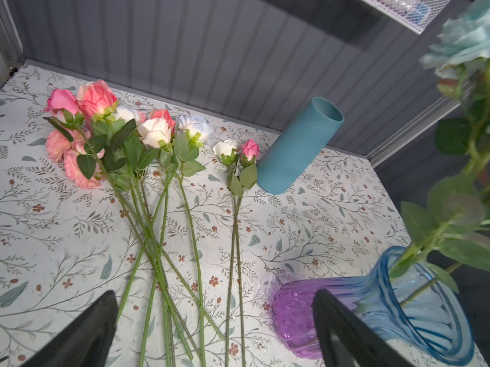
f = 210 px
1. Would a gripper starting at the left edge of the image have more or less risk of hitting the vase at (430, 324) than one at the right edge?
Less
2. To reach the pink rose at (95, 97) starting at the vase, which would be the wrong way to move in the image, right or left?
Right
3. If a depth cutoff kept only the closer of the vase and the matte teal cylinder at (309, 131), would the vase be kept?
Yes
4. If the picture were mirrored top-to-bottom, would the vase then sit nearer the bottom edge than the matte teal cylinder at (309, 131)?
No
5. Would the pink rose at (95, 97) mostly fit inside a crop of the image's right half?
No
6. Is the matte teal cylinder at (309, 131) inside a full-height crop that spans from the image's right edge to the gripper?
Yes
